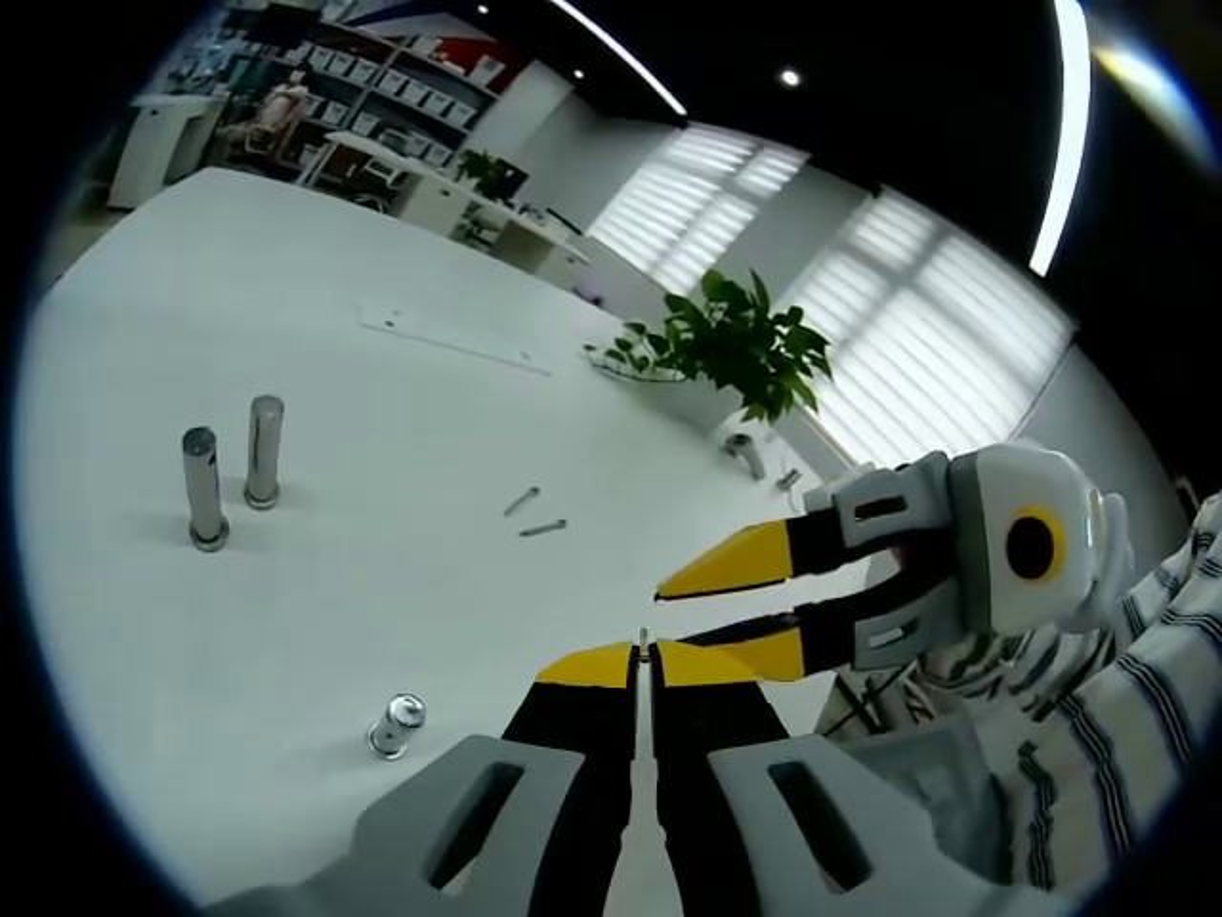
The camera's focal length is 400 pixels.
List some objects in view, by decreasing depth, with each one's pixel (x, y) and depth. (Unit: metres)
black computer monitor: [506, 178]; 2.614 m
office chair: [377, 182]; 2.565 m
green potted plant: [476, 167]; 2.229 m
white desk: [430, 199]; 1.954 m
green potted plant: [758, 356]; 0.786 m
silver metal cylinder: [403, 715]; 0.096 m

